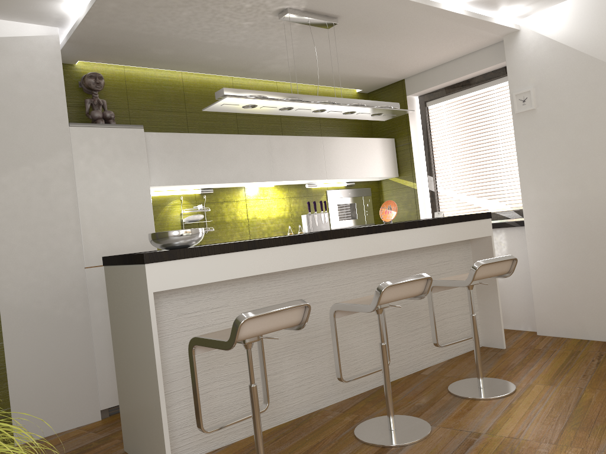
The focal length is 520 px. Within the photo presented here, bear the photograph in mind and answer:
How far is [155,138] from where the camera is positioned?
13.7ft

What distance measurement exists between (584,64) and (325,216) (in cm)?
264

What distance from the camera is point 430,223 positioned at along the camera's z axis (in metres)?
3.85

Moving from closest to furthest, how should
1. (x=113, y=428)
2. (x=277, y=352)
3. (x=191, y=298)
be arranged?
1. (x=191, y=298)
2. (x=277, y=352)
3. (x=113, y=428)

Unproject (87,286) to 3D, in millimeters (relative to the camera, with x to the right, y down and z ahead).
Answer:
(-1499, 414, 3656)

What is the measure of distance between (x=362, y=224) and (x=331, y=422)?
3080 millimetres

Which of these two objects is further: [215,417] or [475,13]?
[475,13]

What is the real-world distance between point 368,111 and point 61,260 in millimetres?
2417

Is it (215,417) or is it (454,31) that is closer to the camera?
(215,417)

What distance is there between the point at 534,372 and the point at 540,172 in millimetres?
1766

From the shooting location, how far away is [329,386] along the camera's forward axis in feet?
11.3

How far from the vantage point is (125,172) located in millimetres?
3874

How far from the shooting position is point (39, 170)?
11.6 ft

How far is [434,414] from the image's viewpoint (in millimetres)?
3074

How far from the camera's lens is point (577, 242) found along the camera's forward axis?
4305 millimetres

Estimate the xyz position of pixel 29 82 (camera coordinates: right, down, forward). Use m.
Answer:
(-1.83, -0.97, 3.52)

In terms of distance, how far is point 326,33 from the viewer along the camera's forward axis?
412 cm

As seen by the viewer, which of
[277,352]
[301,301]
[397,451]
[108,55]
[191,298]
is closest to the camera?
[301,301]

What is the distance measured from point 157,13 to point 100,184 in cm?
124

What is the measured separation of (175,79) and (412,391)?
3272 mm

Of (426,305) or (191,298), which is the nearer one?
(191,298)

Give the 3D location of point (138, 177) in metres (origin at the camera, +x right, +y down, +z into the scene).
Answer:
(-1.23, -0.37, 3.93)

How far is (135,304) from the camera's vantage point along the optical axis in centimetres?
269
